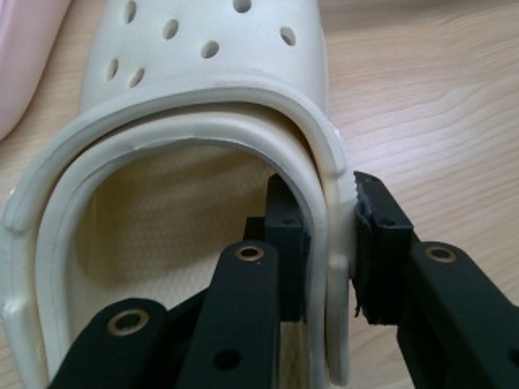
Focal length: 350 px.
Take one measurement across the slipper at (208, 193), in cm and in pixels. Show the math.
Real size ≈ 8.4 cm
Edge pixels: (13, 193), (354, 193)
Size in pixels = 354 - 13 = 341 px
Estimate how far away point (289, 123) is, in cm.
9.2
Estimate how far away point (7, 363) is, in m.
0.148
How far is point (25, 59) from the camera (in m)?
0.170
